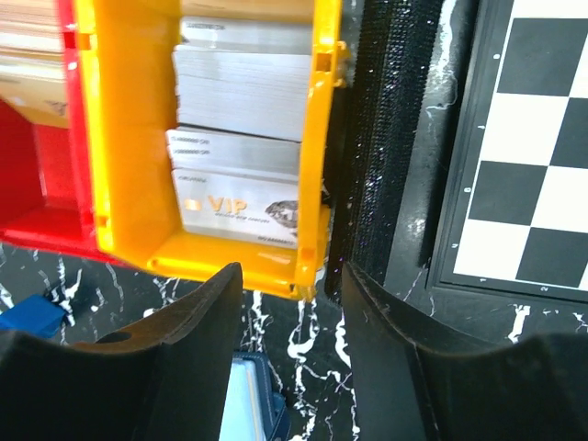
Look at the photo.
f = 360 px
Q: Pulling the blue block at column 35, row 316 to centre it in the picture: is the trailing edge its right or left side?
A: left
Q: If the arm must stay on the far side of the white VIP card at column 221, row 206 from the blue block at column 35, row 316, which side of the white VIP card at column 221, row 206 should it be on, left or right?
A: right
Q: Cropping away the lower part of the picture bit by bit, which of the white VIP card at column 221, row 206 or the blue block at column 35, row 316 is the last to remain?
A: the white VIP card
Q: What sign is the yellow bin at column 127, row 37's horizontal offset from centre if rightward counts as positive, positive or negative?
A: negative
